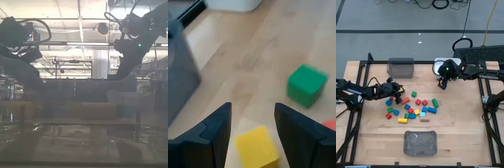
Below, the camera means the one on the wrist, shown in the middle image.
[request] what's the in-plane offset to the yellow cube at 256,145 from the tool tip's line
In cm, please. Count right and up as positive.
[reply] [+0.4, -3.2]
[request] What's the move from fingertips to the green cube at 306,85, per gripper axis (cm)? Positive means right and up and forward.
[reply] [+5.6, +0.5, +4.3]
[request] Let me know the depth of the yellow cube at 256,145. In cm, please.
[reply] 12.2
